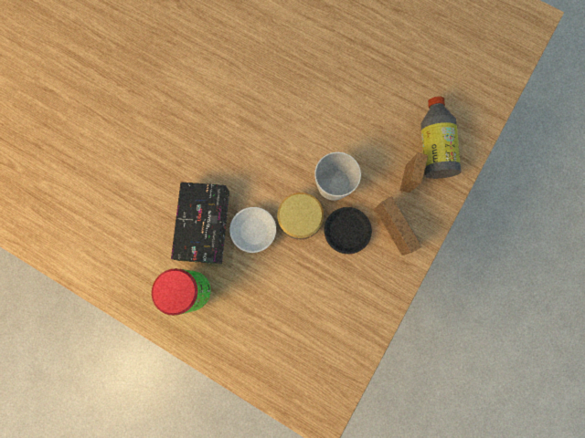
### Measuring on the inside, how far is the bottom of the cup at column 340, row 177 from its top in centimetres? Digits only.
6.9

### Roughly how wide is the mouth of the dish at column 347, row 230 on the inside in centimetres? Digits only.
8.1

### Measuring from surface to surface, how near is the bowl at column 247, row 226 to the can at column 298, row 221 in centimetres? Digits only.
0.6

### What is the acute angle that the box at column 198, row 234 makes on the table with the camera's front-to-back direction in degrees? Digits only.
6

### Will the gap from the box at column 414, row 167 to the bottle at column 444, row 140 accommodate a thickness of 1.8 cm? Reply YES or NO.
NO.

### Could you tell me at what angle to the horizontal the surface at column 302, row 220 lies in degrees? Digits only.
0

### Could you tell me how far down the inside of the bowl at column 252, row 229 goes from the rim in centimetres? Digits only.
1.9

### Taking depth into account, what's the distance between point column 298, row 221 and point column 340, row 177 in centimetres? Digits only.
12.6

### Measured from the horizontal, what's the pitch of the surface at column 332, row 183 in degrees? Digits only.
0

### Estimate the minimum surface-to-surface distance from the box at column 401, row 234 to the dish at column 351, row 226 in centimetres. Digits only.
2.4

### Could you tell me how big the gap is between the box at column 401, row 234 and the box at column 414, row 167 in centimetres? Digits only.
3.9

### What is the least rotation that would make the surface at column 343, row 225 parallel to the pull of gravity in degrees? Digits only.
90

